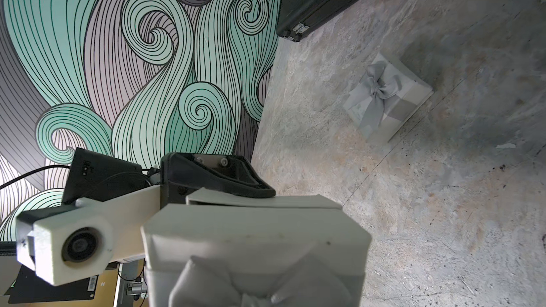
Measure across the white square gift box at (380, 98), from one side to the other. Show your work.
Real span ≈ 6.9 cm
Opposite edges: (360, 81), (406, 120)
Apparent span = sqrt((406 - 360)^2 + (120 - 81)^2) = 60 px
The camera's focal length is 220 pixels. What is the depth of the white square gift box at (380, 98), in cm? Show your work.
Depth = focal length * real span / apparent span = 220 * 6.9 / 60 = 25.3 cm
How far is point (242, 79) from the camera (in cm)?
69.9
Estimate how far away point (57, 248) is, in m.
0.116
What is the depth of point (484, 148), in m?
0.196
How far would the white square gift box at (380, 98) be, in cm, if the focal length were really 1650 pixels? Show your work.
Depth = focal length * real span / apparent span = 1650 * 6.9 / 60 = 189.8 cm
